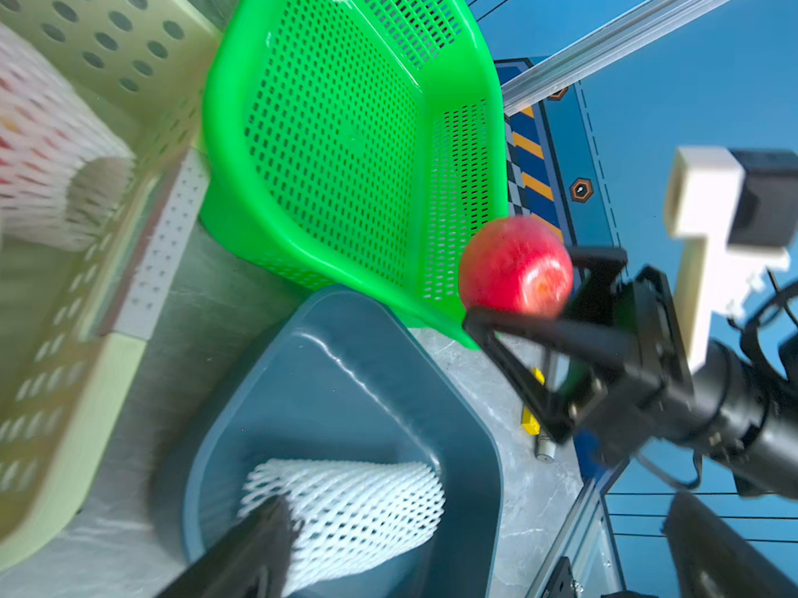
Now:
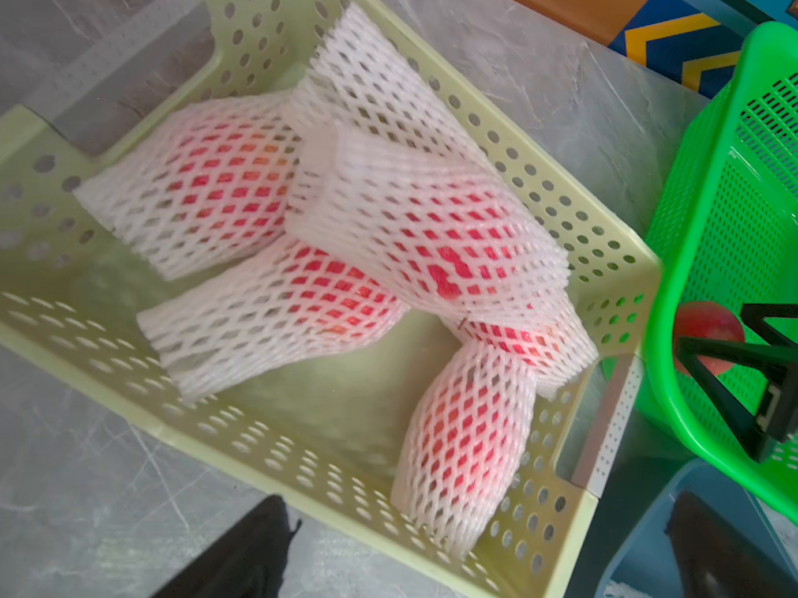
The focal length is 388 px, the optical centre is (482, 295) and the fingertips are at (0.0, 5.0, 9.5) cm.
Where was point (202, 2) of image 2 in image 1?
out of view
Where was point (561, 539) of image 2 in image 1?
[66, 418]
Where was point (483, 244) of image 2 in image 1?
out of view
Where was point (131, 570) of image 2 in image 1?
out of view
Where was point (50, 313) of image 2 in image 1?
out of view
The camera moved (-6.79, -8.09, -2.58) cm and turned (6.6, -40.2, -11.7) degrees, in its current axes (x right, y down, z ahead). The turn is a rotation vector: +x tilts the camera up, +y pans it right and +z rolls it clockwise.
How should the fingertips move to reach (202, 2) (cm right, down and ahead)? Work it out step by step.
Same point in image 1: out of view, so can't triangulate
Depth by eye ~ 17.4 cm
Right of the camera ~ -12.6 cm
Down from the camera ~ -12.4 cm
From the fingertips = (right, down, depth) - fingertips = (-12.6, -12.4, 17.4) - (0.0, 5.0, 9.5) = (-12.6, -17.4, 7.9) cm
Is that point where the fingertips would close? no
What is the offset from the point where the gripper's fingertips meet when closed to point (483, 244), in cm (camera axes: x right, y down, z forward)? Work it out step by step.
Same point in image 1: out of view, so can't triangulate
Depth by eye ~ 16.0 cm
Right of the camera = (x - centre x) * depth / focal length = (483 - 482) * 16.0 / 388 = 0.0 cm
Down from the camera = (y - centre y) * depth / focal length = (244 - 295) * 16.0 / 388 = -2.1 cm
From the fingertips = (right, down, depth) - fingertips = (0.0, -2.1, 16.0) - (0.0, 5.0, 9.5) = (0.0, -7.1, 6.5) cm
Is that point where the fingertips would close? no
